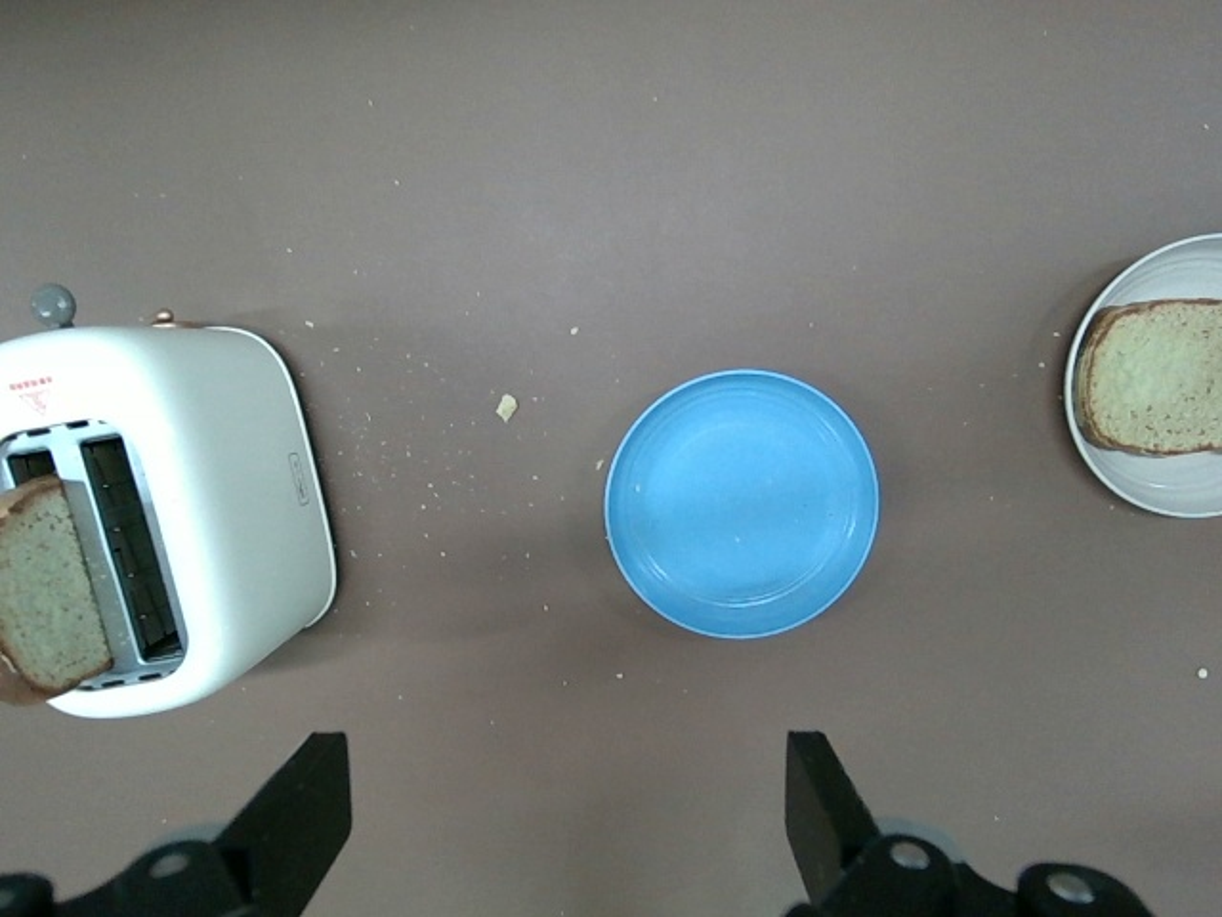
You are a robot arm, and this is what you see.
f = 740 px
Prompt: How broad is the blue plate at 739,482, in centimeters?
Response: 19.7 cm

